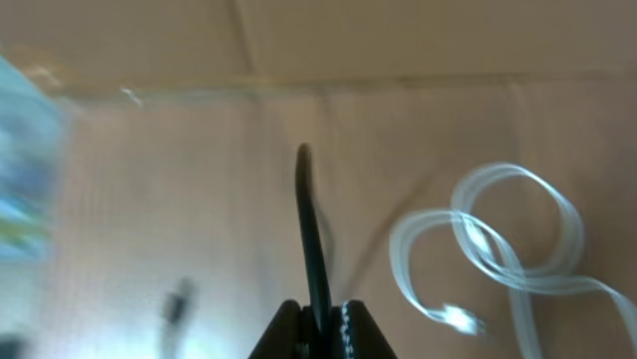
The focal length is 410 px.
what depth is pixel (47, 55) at 361 millimetres
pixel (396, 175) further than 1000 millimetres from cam no
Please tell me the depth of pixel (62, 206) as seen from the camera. 403 millimetres
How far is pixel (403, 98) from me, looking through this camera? 427 millimetres
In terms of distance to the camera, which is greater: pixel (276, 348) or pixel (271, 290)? pixel (271, 290)
